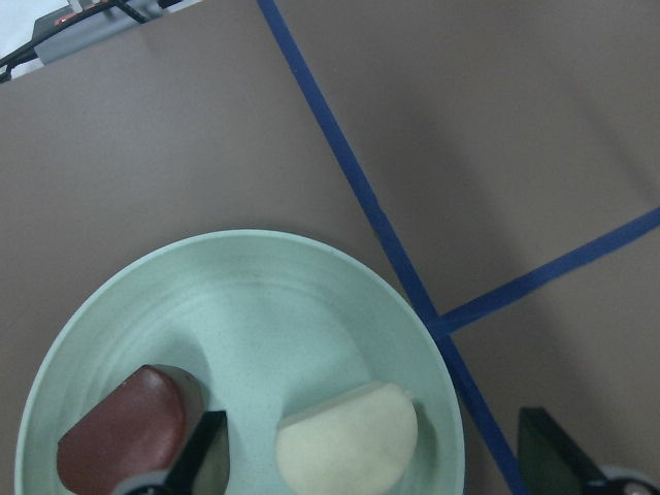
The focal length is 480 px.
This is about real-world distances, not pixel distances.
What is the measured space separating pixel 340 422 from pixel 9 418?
0.566 feet

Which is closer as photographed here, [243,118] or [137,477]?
[137,477]

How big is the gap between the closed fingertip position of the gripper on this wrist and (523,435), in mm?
48

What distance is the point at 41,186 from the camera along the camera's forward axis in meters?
0.27

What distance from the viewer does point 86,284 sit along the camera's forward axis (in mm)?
256

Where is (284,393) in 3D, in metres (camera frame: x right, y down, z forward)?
(-0.025, 0.073, 0.238)

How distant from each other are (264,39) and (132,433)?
0.743ft

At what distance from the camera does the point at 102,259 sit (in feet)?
0.85

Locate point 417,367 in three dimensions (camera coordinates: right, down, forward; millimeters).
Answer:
(39, 57, 225)

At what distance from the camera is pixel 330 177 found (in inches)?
10.54

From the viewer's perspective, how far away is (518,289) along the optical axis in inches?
9.90

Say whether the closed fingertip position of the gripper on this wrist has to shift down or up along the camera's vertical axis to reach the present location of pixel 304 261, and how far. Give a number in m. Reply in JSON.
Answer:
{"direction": "up", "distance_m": 0.051}

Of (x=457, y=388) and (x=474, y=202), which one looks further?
(x=474, y=202)

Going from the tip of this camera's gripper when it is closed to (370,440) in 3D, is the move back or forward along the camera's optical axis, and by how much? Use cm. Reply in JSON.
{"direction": "forward", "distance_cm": 4.0}

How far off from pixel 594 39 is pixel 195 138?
244 mm

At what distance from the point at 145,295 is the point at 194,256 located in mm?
31

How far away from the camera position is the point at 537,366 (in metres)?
0.24

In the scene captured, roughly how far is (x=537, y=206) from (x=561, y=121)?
5.4cm

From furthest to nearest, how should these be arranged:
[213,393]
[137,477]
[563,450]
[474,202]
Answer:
[474,202] → [213,393] → [137,477] → [563,450]

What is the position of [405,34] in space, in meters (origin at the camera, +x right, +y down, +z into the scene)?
(0.043, -0.128, 0.287)

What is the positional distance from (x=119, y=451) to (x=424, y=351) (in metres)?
0.14

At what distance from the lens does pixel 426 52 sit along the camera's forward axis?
0.28 m

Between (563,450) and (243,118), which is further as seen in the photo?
(243,118)

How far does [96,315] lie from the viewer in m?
0.23

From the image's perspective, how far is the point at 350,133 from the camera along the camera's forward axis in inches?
10.77

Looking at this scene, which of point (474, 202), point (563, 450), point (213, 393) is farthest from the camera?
point (474, 202)

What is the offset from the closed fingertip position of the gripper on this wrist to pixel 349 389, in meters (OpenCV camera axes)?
(-0.005, 0.013, 0.077)
